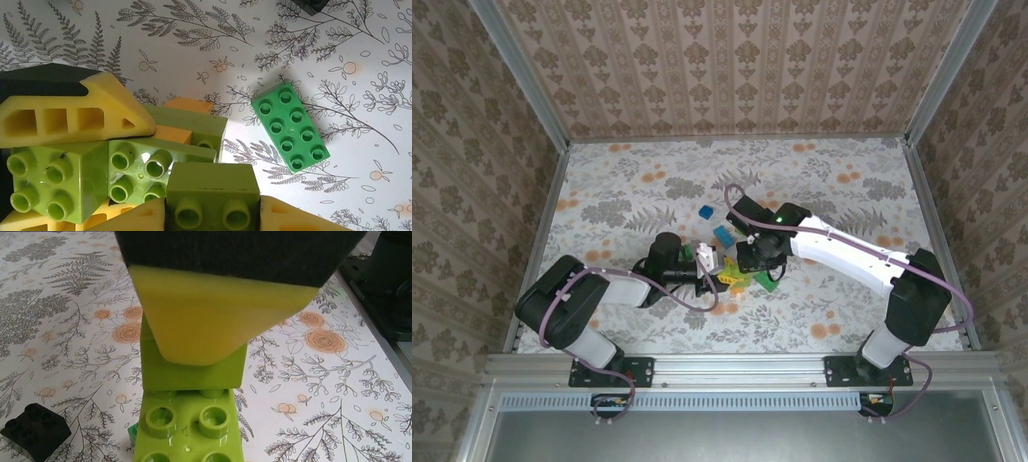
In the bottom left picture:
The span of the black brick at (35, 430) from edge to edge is 1.4 inches.
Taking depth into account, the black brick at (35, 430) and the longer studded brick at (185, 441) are 6.0 inches apart.
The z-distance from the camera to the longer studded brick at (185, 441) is 3.2 inches.
